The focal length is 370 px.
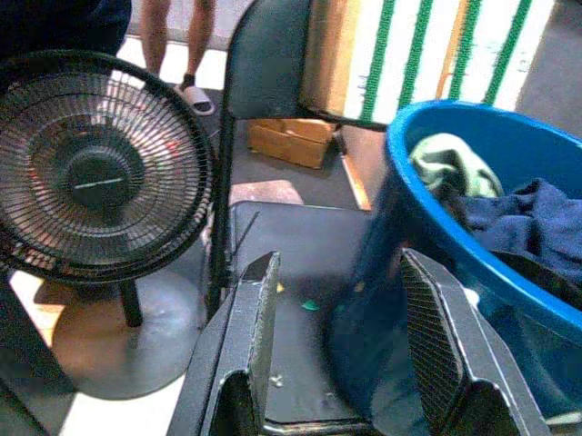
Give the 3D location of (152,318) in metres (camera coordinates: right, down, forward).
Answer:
(-0.349, 0.241, 0.866)

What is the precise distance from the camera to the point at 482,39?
0.41 m

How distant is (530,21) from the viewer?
0.41 metres

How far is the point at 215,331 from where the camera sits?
0.252 feet

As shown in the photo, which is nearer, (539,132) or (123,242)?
(539,132)

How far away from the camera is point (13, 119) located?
46.3 centimetres

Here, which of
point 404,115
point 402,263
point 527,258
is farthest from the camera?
point 404,115

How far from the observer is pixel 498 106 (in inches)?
17.63

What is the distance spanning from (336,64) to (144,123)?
305 mm

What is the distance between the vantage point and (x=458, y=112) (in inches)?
16.13

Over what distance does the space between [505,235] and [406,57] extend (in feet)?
0.71

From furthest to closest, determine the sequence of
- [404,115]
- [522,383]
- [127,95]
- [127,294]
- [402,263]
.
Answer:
[127,294]
[127,95]
[404,115]
[402,263]
[522,383]

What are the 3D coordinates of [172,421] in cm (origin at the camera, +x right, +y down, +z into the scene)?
(-2.2, 3.6, 6.3)

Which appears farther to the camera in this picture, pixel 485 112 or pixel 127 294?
pixel 127 294

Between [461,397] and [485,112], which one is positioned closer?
[461,397]

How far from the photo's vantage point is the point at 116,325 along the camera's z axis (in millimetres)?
838

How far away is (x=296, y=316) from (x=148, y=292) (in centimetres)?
54.5

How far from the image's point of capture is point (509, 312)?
0.23 m

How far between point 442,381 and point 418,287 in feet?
0.08

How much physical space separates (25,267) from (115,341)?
1.157 feet

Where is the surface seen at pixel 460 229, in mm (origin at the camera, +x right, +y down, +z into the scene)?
(108, 8, 243)

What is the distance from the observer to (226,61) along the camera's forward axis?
46.8cm

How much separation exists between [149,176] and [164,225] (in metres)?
0.08
